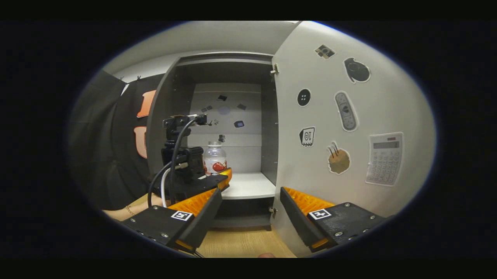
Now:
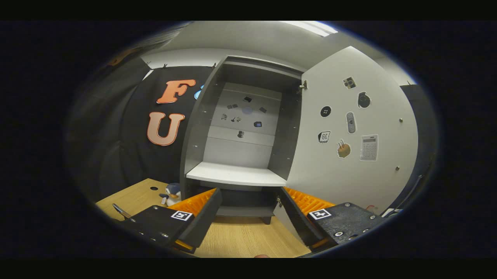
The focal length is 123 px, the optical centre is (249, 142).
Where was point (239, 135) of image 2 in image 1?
[220, 140]
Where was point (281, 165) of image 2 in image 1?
[271, 168]
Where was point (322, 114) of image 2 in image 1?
[300, 101]
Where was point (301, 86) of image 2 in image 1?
[272, 72]
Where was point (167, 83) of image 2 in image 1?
[144, 95]
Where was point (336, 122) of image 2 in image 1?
[320, 112]
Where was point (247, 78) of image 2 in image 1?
[214, 76]
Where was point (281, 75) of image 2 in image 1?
[249, 63]
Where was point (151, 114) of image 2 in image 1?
[135, 129]
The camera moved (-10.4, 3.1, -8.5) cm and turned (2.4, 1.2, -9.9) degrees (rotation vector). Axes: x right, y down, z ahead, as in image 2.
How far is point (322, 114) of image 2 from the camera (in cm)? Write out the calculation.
Match in image 1: (300, 101)
Lens distortion: too large to triangulate
Estimated depth ≈ 30.9 cm
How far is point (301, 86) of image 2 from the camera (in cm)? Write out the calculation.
Match in image 1: (272, 72)
Lens distortion: too large to triangulate
Estimated depth ≈ 44.0 cm
